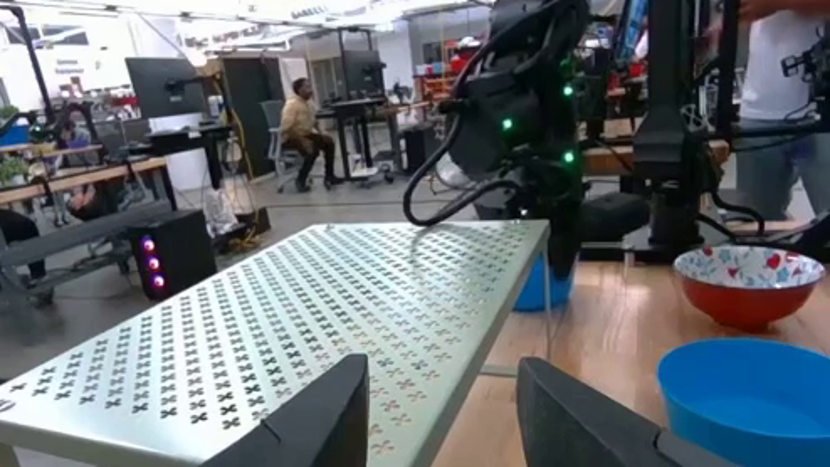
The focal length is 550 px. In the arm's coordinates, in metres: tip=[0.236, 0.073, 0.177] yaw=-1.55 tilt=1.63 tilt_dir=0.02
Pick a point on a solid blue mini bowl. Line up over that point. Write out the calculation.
Solid blue mini bowl: at (772, 404)
Going straight down, the gripper lands: below the picture
Error right in the picture ≈ 0.240 m
Error up in the picture ≈ 0.257 m
Picture right, in the arm's axes = (cos(yaw), sin(yaw)) = (cos(-1.55), sin(-1.55)) = (0.021, -1.000)
Picture up, in the arm's axes = (-sin(yaw), cos(yaw)) = (1.000, 0.021)
Move = error right × picture right + error up × picture up = 0.240 × (0.021, -1.000) + 0.257 × (1.000, 0.021) = (0.262, -0.235) m
New position = tip + move = (0.236, 0.073) + (0.262, -0.235) = (0.498, -0.162) m
Length of the move = √(0.262² + (-0.235)²) = 0.352 m
Lined up before the move (within 0.02 m)? 0.352 ≥ 0.02, so no
